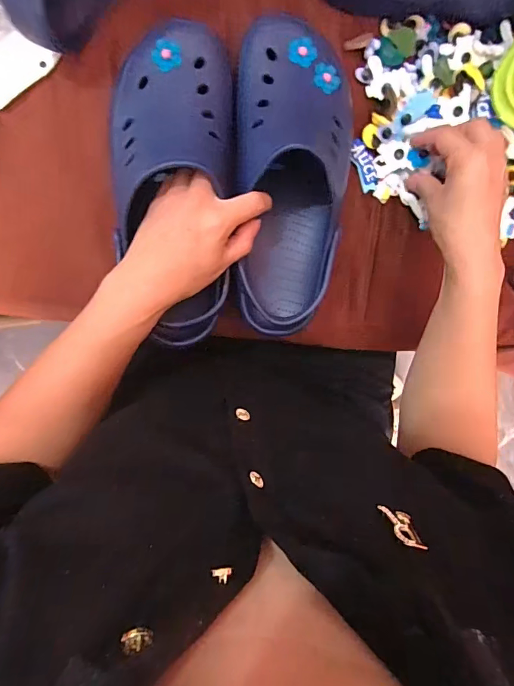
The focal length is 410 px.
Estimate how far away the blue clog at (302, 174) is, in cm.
38.7
